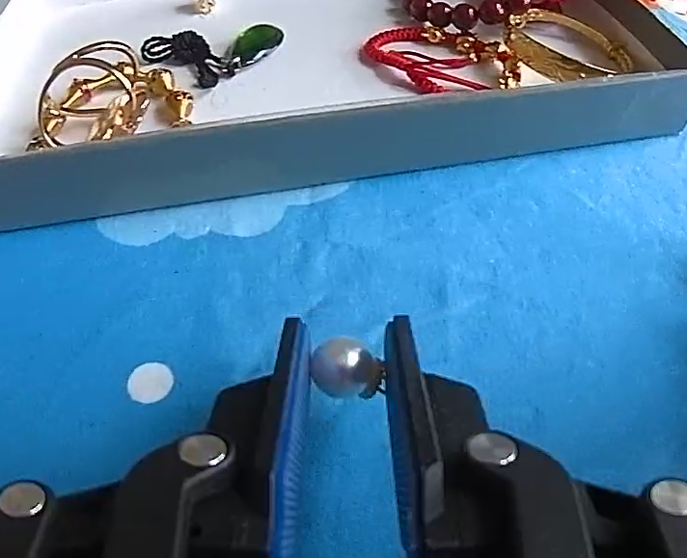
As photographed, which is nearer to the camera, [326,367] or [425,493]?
[425,493]

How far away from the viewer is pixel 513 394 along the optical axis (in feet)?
0.493

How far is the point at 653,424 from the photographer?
5.61 inches

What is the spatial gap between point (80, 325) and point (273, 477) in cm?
11.0

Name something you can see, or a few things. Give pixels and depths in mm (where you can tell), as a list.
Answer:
- red cord [417, 60]
- gold bangle [563, 49]
- grey tray [313, 156]: 180 mm
- white pearl earring [337, 367]: 118 mm

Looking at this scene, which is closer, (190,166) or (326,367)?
(326,367)

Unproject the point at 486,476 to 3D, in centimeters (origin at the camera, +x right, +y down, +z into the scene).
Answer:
(1.9, 2.7, 7.5)

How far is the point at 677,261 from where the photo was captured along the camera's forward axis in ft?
0.574

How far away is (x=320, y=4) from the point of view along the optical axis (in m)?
0.266

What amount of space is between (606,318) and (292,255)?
9.5 centimetres

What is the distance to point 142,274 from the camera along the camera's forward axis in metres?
0.173

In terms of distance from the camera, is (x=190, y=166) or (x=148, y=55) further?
(x=148, y=55)

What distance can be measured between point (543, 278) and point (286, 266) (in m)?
0.077

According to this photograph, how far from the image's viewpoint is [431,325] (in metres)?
0.163

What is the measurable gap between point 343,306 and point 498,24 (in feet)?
0.519

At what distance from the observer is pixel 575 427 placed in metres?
0.143

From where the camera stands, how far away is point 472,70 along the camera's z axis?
23.0 cm

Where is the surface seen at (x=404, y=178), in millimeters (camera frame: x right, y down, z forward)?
(21, -33, 197)
